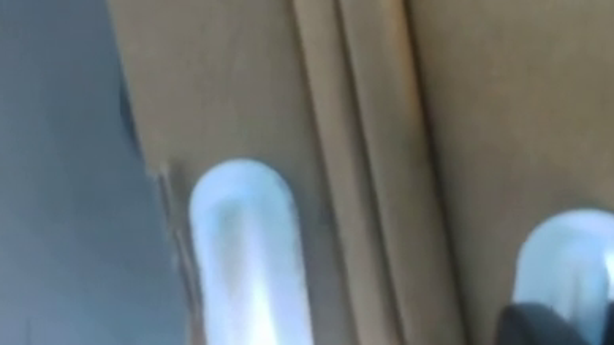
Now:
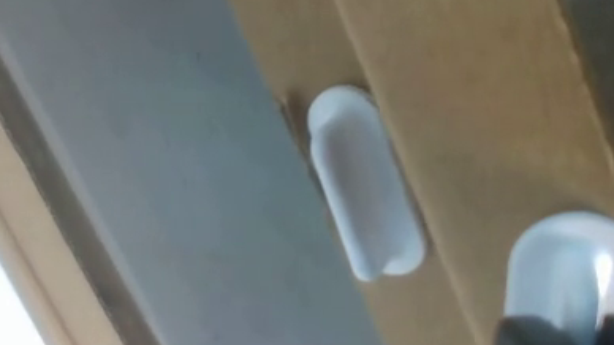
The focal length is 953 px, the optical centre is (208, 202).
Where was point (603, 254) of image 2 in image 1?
moved
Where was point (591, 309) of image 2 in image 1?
moved
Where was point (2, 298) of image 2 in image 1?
out of view
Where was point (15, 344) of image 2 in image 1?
out of view
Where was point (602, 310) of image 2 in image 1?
moved
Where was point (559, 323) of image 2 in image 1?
moved
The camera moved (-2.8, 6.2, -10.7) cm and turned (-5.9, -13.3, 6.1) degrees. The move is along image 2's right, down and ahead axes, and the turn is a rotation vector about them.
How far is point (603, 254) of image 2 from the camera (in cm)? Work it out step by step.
Match in image 1: it moved, so can't triangulate
Depth by eye ≈ 11.1 cm
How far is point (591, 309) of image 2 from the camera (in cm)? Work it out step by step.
Match in image 1: it moved, so can't triangulate
Depth by eye ≈ 11.1 cm
